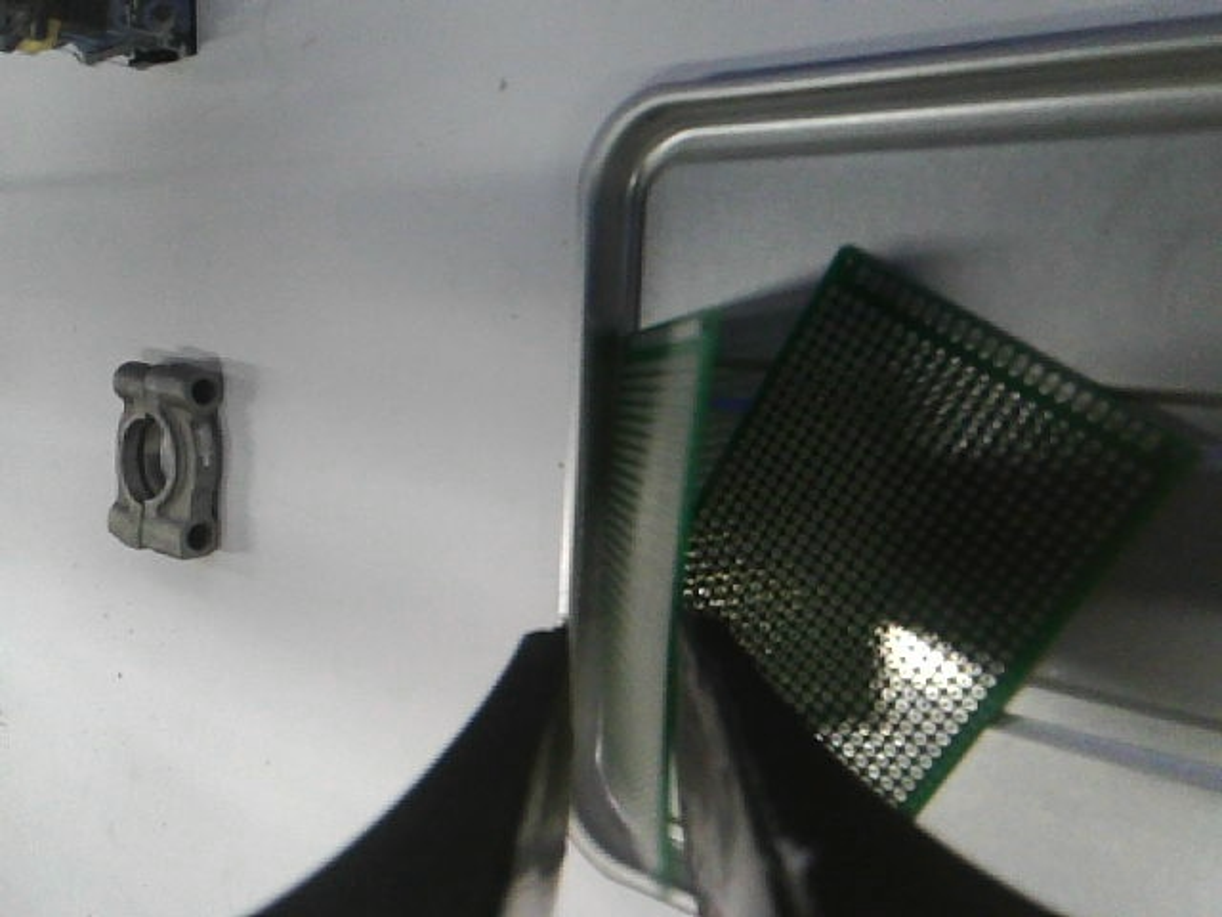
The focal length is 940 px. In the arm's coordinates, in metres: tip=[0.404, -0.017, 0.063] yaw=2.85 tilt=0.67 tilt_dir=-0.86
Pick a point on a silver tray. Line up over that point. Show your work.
Silver tray: at (1041, 180)
Going straight down, the gripper lands at: (801, 614)
Gap right in the picture ≈ 0.038 m
Gap up in the picture ≈ 0.067 m
Picture right, in the arm's axes = (cos(yaw), sin(yaw)) = (cos(2.85), sin(2.85)) = (-0.958, 0.287)
Picture up, in the arm's axes = (-sin(yaw), cos(yaw)) = (-0.287, -0.958)
Move = gap right · picture right + gap up · picture up = 0.038 · (-0.958, 0.287) + 0.067 · (-0.287, -0.958) = (-0.056, -0.053) m
Target = tip + move = (0.404, -0.017) + (-0.056, -0.053) = (0.348, -0.070) m
Distance to move = √((-0.056)² + (-0.053)²) = 0.077 m
Lined up before the move (within 0.02 m)? 0.077 ≥ 0.02, so no
